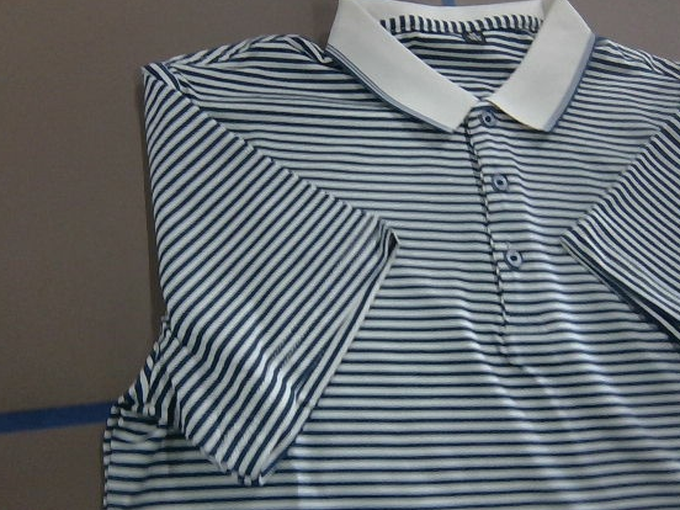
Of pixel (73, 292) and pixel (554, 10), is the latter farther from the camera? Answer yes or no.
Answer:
Yes.
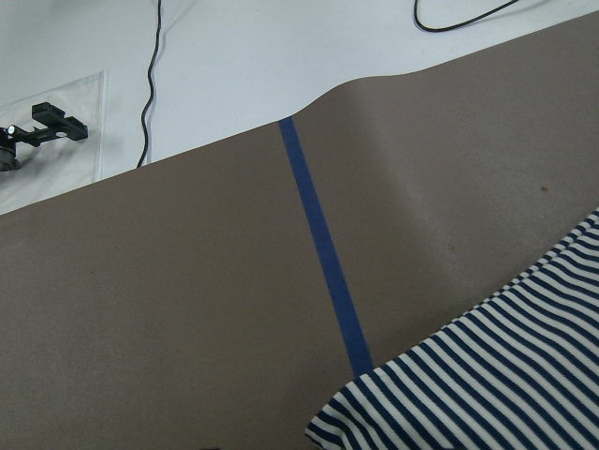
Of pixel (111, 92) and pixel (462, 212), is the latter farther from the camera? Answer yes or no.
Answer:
No.
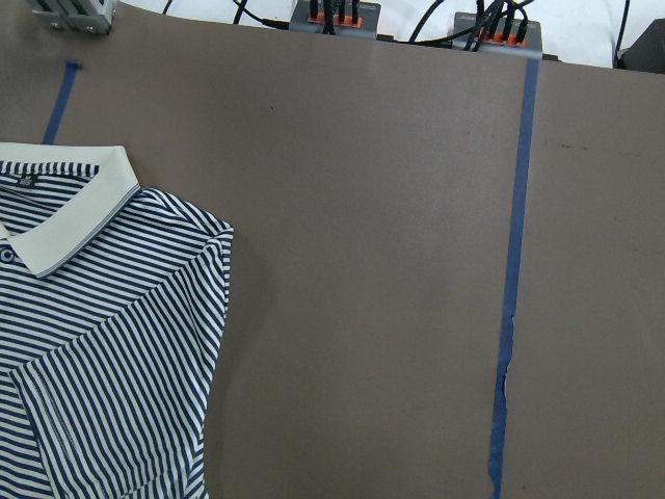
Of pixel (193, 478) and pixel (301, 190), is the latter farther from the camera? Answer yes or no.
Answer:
Yes.
